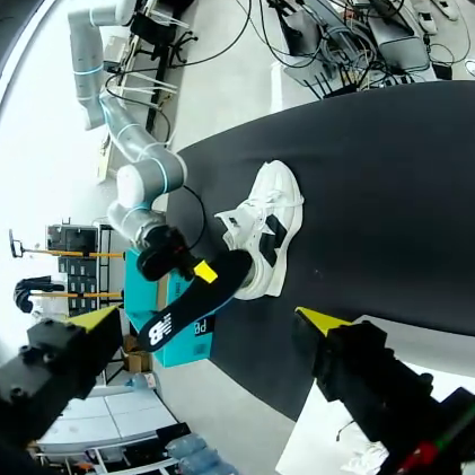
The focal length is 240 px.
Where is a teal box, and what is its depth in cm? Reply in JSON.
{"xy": [190, 346], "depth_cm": 61.5}
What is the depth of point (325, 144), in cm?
40.1
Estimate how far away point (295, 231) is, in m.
0.446
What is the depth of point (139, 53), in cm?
295.1
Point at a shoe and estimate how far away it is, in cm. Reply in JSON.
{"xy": [264, 222], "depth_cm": 42.9}
